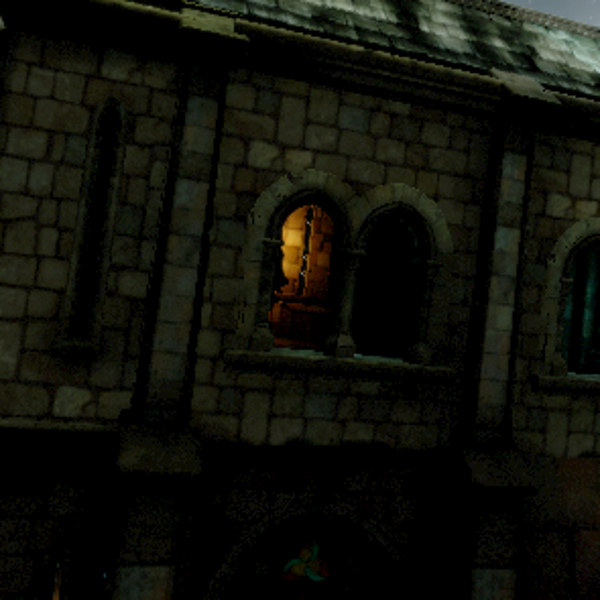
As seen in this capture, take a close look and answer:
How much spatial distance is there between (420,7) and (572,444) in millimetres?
5975

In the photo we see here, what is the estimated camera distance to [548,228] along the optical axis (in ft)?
25.9

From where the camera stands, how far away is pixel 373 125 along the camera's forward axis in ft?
23.7

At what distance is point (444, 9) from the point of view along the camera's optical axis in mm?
8471

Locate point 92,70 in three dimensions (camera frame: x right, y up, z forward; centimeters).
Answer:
(-212, 239, 656)

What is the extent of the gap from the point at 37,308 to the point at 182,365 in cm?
153

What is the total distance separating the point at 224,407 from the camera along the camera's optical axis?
7.02 m

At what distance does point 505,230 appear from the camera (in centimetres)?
759

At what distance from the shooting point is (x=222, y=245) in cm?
689

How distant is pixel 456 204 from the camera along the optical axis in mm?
7564

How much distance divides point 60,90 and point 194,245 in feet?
6.75

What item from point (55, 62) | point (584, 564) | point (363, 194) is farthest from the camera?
point (584, 564)

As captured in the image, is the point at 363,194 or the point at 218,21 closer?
the point at 218,21

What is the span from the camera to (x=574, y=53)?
8.85m

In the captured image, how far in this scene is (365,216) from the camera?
7267 millimetres

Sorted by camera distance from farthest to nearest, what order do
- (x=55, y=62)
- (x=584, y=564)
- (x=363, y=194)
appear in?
(x=584, y=564), (x=363, y=194), (x=55, y=62)

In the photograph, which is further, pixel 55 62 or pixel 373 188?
pixel 373 188

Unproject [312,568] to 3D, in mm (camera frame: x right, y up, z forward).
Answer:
(336, -6511, 16833)

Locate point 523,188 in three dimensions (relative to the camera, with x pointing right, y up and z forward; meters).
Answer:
(2.69, 1.38, 7.62)

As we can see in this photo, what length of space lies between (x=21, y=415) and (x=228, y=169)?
320 cm

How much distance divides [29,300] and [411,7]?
5.94 metres

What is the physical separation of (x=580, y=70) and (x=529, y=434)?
494 cm

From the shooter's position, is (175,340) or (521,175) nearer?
(175,340)
